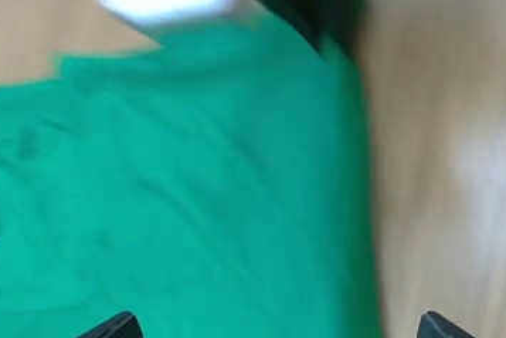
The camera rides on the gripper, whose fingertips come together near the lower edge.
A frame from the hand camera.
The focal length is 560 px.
The lateral correction needed for the green cloth seen at x=180, y=186 is to the left.
Moving straight along its axis, the tool tip reaches the level of the green cloth seen at x=180, y=186 after 18.5cm.
